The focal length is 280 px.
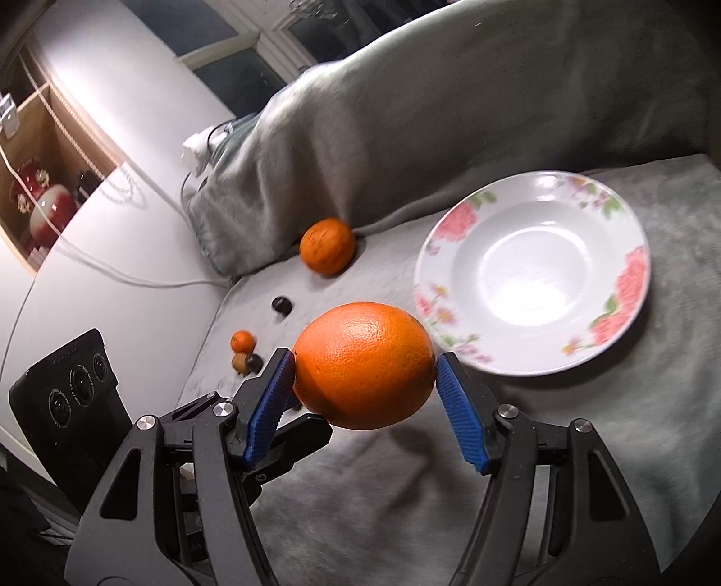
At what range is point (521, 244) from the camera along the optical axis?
0.652 ft

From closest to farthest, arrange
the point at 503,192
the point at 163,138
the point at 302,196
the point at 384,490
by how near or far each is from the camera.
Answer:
the point at 384,490, the point at 503,192, the point at 302,196, the point at 163,138

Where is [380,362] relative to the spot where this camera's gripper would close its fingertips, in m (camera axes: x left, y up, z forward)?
(-0.006, 0.007, -0.026)

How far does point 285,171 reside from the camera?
0.315 meters

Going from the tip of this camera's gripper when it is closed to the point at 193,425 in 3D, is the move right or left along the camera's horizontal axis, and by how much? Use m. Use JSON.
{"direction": "left", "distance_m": 0.052}

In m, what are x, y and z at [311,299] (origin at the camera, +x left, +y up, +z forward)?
(0.063, -0.019, 0.344)

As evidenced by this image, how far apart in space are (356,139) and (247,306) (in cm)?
33.4

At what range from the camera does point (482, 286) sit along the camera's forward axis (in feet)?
0.661

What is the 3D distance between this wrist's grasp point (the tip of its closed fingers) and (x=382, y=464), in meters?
0.093

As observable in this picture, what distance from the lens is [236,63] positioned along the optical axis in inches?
26.36

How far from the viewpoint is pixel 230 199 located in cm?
39.2

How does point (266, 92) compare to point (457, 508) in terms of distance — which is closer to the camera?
point (457, 508)

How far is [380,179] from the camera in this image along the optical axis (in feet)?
0.969

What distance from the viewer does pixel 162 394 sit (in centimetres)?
39.6

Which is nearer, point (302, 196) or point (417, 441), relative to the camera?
point (417, 441)

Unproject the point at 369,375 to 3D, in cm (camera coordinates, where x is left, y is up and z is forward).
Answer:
(-0.3, -3.5, 10.2)

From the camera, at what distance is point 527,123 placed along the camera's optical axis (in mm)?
191

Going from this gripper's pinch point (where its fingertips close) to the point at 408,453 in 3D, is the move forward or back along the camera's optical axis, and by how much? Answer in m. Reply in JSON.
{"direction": "forward", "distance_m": 0.028}

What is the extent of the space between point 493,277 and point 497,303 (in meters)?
0.025

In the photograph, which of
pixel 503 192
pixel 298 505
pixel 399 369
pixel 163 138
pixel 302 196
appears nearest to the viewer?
pixel 399 369

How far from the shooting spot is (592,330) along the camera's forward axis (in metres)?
0.114

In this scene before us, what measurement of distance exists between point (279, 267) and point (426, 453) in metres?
0.391

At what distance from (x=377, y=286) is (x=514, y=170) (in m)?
0.190

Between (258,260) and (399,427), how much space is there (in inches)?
15.99

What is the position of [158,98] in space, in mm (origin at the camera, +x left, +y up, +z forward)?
(493, 450, 416)

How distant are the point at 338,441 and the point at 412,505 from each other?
0.267 feet

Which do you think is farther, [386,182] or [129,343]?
[129,343]
